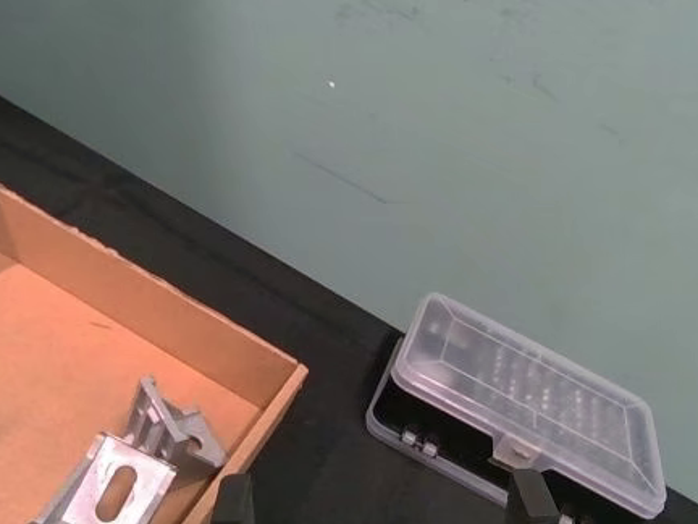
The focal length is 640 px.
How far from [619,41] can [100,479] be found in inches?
20.96

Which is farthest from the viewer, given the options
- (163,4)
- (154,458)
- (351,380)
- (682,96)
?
(163,4)

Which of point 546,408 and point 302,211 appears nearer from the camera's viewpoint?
point 546,408

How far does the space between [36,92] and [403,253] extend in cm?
52.8

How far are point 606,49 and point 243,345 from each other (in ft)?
1.421

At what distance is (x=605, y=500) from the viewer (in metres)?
0.326

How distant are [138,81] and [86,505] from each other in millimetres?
627

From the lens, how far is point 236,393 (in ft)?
1.099

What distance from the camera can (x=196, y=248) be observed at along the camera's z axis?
423mm

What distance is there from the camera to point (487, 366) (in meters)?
0.360

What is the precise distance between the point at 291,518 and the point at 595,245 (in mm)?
457

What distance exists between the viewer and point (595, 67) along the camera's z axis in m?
0.571

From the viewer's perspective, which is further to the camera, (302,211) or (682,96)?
(302,211)

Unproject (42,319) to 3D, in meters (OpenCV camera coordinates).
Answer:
(-0.158, 0.030, 0.323)

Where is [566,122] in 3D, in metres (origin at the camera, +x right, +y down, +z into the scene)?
(0.202, -0.130, 0.598)

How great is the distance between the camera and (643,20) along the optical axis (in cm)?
54.3

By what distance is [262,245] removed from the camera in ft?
2.579

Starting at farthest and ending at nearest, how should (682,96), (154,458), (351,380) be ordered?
(682,96) → (351,380) → (154,458)

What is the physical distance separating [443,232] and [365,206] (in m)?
0.091

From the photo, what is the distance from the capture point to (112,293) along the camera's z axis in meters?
0.335

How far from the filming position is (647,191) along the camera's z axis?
0.595 m

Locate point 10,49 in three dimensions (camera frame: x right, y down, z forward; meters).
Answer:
(-0.439, -0.276, 0.811)

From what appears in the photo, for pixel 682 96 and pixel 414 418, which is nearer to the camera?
pixel 414 418
